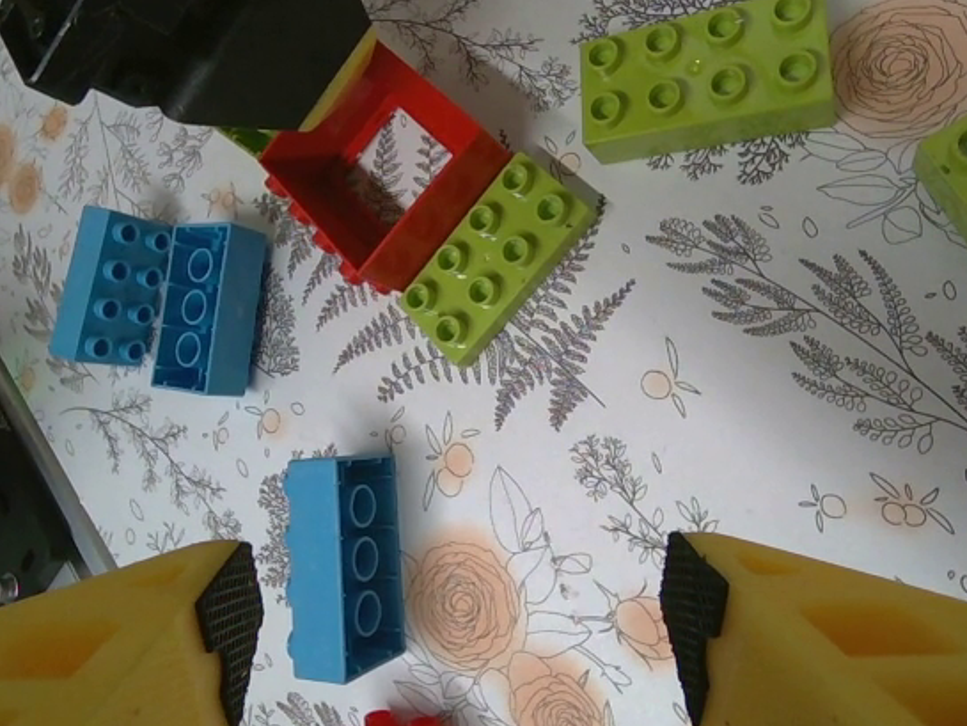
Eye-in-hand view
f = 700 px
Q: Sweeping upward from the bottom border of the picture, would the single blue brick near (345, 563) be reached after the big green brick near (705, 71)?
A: no
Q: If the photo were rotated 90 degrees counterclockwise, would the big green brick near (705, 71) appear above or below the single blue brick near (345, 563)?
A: above
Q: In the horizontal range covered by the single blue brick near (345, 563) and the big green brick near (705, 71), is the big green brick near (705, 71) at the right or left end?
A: right
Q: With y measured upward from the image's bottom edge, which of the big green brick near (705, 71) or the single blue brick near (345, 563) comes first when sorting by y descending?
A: the big green brick
